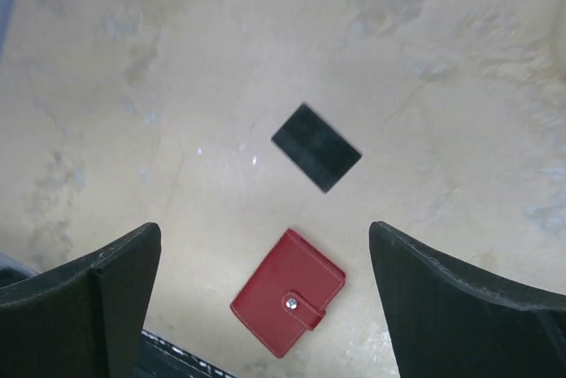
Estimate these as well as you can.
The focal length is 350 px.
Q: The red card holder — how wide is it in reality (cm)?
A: It's about 11 cm across.
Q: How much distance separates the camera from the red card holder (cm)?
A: Approximately 35 cm.
